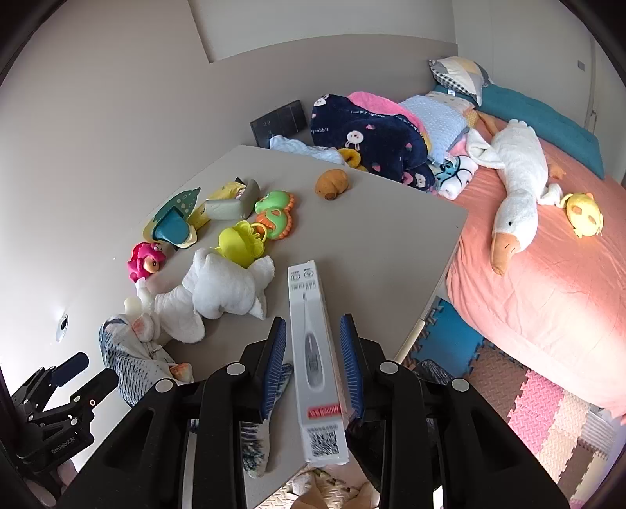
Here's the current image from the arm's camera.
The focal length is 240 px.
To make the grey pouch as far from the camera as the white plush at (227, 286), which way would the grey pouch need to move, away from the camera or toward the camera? toward the camera
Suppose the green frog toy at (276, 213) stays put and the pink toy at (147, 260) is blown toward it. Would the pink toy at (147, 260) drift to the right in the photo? yes
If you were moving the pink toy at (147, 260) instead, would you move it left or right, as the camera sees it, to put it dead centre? right
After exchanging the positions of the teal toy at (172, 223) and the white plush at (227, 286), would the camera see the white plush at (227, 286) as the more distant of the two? yes
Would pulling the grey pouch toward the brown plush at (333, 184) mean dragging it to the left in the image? no
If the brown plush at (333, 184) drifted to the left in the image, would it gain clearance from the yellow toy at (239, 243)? no
